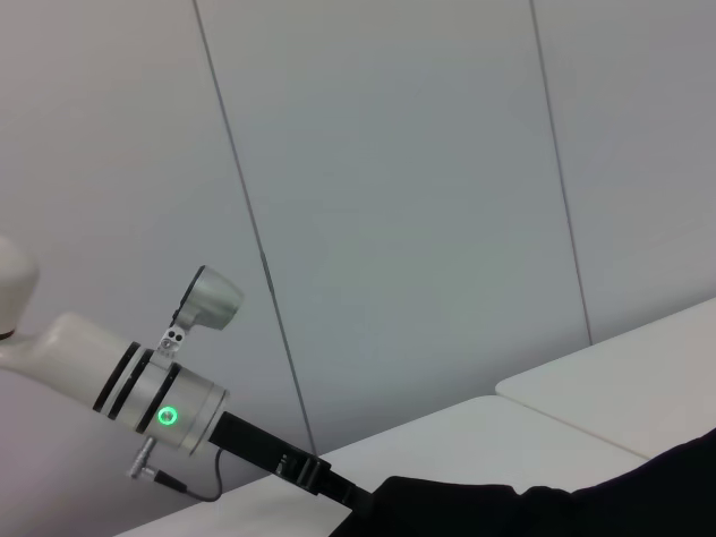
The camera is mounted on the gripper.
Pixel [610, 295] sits 92.6 cm from the camera.
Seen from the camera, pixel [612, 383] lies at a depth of 75.7 cm.
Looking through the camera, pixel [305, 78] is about 77.4 cm away.
